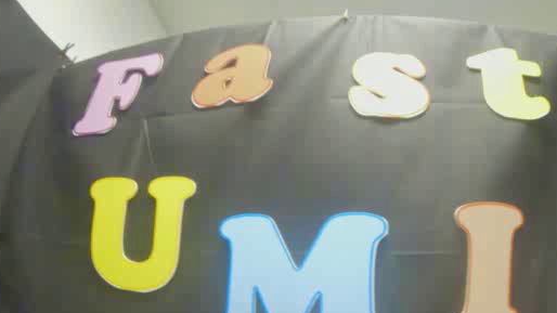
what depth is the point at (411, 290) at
Approx. 53.3 cm.
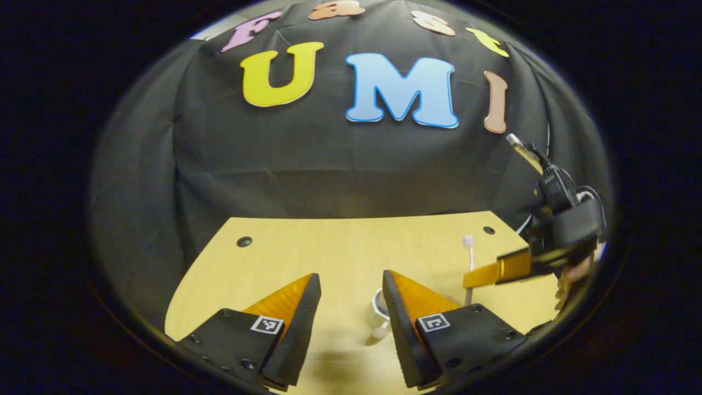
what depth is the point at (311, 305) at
Approx. 9.5 cm.
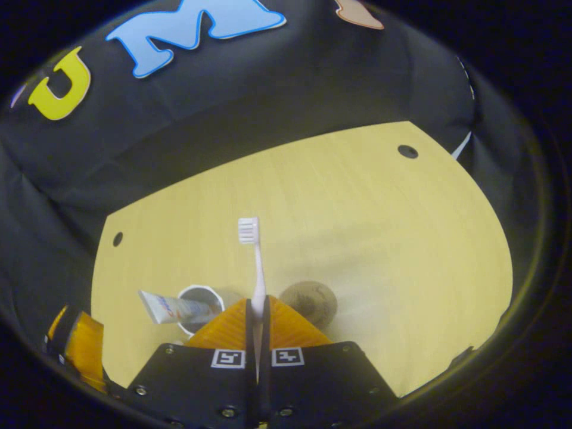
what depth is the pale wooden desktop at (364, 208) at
Approx. 34.2 cm.
